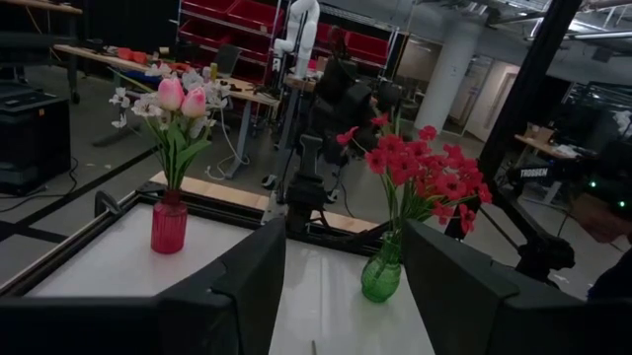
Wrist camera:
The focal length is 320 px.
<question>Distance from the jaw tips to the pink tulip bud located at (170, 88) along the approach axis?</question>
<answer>36.3 cm</answer>
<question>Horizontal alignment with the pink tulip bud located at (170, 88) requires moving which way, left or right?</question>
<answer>left</answer>
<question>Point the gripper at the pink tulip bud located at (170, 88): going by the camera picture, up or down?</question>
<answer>up</answer>
